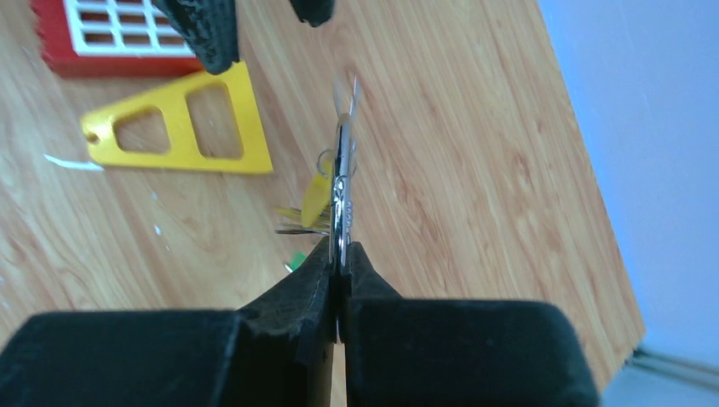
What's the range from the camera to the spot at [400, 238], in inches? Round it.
15in from the camera.

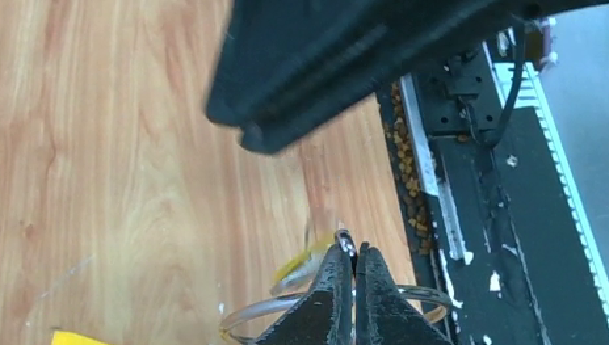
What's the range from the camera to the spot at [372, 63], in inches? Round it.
6in from the camera.

